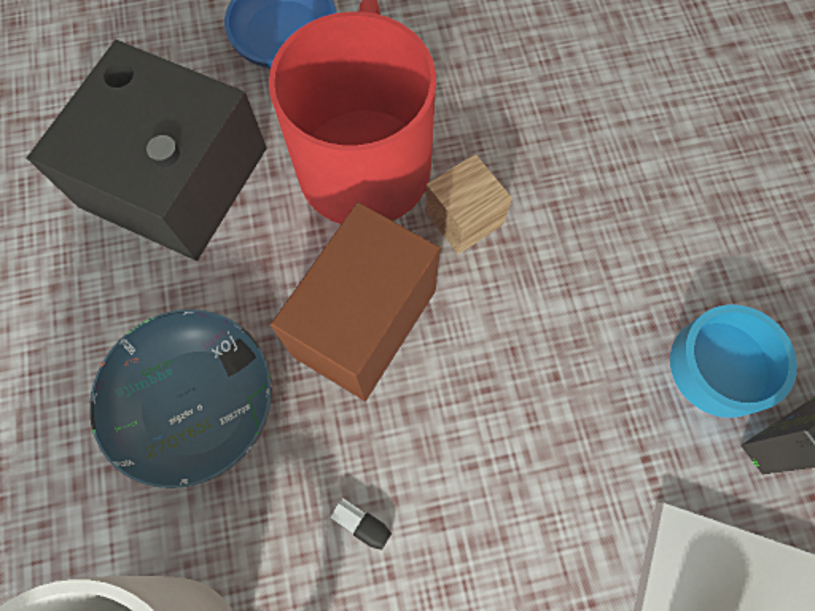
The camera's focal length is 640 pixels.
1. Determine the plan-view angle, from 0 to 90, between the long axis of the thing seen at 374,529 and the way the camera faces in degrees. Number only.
57
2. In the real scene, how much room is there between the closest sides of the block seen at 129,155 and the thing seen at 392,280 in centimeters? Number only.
9
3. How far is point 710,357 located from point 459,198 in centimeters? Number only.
17
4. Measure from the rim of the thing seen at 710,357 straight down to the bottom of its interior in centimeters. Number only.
2
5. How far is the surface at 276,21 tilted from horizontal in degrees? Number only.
0
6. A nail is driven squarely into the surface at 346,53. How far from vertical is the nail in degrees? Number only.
90
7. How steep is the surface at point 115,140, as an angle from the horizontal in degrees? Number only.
0
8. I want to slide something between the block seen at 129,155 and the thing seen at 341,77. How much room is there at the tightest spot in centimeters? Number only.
2
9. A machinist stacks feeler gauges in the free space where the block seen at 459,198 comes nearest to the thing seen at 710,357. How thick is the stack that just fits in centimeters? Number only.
12
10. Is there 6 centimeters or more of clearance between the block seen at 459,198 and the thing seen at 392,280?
no
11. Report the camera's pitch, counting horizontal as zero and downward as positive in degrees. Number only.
71
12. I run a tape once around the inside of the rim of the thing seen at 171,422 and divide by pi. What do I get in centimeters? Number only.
9
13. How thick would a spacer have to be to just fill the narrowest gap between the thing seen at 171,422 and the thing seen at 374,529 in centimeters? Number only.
5
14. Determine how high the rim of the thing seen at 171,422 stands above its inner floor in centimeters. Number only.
2
